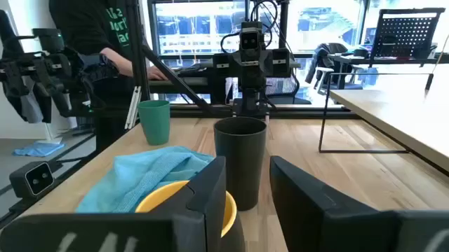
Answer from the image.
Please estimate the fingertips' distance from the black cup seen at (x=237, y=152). Roughly 0.20 m.
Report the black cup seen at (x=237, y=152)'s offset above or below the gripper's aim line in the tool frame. Down by 0.09 m.
